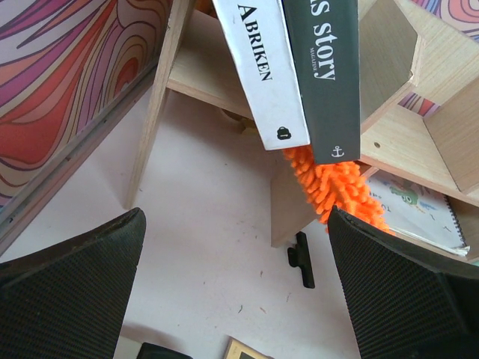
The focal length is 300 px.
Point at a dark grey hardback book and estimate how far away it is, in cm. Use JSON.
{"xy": [322, 25], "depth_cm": 17.0}
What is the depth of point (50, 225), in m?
0.383
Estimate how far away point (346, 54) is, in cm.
18.3
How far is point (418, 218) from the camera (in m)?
0.487
